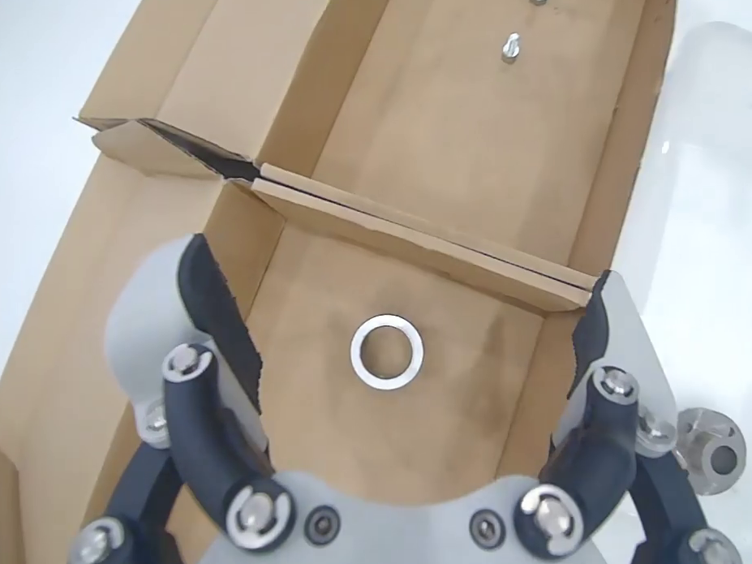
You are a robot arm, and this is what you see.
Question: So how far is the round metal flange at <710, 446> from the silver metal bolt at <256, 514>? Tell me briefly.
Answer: I'd say 28.9cm.

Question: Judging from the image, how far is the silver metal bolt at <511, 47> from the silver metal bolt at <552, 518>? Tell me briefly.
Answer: Best guess: 31.7cm.

